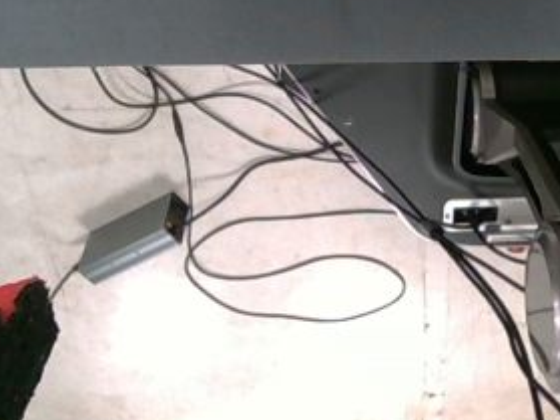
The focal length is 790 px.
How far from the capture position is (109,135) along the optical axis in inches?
53.89

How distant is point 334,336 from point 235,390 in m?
0.30

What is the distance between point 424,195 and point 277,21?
768 mm

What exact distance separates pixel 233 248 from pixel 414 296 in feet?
1.22

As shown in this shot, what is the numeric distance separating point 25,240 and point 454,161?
94.1 centimetres

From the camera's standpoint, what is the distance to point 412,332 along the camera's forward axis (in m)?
1.64

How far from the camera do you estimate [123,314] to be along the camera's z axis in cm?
168.0

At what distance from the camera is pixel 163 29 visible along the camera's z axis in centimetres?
23.6

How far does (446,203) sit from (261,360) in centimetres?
86.9

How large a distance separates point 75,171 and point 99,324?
1.351ft

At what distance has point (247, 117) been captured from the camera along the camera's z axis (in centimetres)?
130.9

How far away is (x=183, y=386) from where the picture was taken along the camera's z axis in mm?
1843

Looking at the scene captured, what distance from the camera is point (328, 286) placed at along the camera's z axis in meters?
1.57

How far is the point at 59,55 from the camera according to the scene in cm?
24.5

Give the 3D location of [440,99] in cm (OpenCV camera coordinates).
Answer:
(18.5, -12.7, 88.4)

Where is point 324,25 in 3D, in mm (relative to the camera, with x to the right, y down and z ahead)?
(13, -55, 231)

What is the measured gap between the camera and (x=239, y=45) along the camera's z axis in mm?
238

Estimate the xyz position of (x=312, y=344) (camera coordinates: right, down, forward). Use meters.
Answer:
(0.072, 0.282, 1.695)
